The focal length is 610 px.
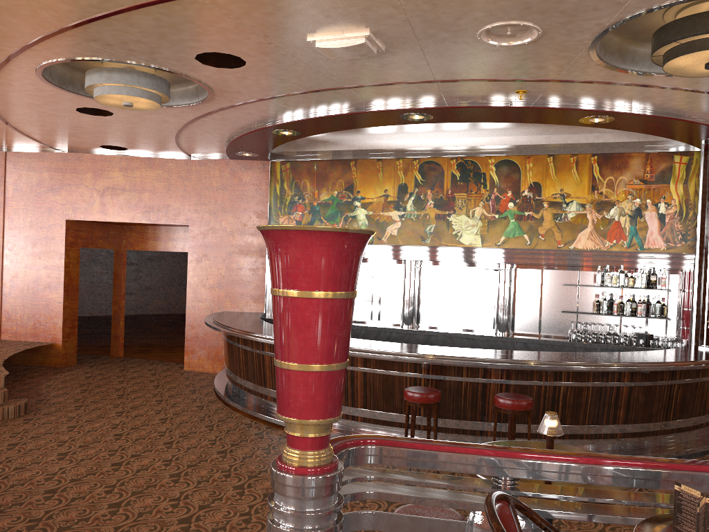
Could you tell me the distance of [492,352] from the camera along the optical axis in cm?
637

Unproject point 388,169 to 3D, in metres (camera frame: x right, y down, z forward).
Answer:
(0.53, -1.62, 9.43)

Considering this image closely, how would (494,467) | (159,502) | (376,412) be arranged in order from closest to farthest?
(494,467), (159,502), (376,412)

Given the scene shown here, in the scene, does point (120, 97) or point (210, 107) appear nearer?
point (120, 97)

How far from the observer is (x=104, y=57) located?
5.30 m

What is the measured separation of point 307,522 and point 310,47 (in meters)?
3.89

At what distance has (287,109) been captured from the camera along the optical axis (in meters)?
6.87

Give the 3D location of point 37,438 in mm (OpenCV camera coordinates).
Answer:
(-3242, 1677, 6269)

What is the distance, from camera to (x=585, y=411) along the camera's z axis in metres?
6.18

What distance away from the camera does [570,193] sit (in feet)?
27.9

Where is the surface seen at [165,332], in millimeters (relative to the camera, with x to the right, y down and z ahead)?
(-4878, 1489, 15873)

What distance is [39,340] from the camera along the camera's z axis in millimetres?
10236

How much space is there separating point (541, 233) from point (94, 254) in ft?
49.5

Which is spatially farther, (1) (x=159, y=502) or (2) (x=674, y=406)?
(2) (x=674, y=406)

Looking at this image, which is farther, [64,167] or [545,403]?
[64,167]

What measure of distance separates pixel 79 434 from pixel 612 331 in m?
6.61

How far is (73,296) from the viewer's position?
1037cm

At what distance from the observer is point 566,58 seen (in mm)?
4863

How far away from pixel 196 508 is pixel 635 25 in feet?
16.3

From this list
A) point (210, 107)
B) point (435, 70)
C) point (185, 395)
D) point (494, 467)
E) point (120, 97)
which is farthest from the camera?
point (185, 395)

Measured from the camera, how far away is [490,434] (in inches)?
243

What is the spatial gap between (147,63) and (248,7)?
1.70 m

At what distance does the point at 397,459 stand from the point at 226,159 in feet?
28.2
